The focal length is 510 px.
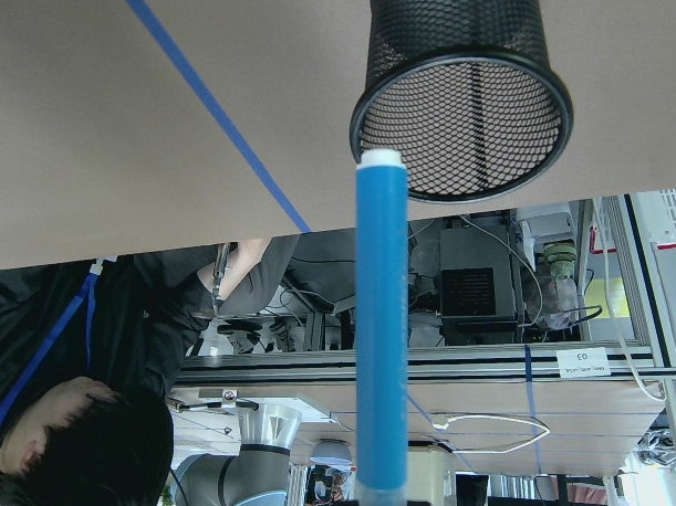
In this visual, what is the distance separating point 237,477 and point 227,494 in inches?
1.50

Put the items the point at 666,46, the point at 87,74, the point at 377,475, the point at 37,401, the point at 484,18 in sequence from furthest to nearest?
the point at 37,401 > the point at 87,74 > the point at 666,46 > the point at 484,18 > the point at 377,475

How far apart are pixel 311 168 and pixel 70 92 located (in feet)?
0.56

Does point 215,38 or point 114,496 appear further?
point 114,496

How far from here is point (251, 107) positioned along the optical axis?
0.34 metres

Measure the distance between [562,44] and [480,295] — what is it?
1217 millimetres

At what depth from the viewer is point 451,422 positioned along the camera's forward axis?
122.4 centimetres

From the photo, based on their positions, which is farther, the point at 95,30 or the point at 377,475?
the point at 95,30

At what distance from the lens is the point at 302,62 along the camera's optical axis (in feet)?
0.98

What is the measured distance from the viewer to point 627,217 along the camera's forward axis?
99.0 centimetres

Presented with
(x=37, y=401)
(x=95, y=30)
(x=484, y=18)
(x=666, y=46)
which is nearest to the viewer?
(x=484, y=18)

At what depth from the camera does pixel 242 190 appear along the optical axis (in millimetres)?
417

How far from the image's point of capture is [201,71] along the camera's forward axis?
1.026ft

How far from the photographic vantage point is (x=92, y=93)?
1.102ft

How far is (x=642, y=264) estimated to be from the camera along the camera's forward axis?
3.066 ft

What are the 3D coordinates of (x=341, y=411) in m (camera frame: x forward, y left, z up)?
(1.218, -0.008, -0.379)

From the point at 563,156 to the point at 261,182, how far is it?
223 mm

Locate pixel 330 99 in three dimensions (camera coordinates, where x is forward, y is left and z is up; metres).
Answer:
(0.323, 0.005, 0.097)

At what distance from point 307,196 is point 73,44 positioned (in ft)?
0.62

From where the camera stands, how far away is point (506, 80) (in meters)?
0.22

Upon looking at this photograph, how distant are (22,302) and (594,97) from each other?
85.5cm

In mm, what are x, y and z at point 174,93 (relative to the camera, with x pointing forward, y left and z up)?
(330, 106, 103)

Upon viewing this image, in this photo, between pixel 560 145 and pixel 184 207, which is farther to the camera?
pixel 184 207
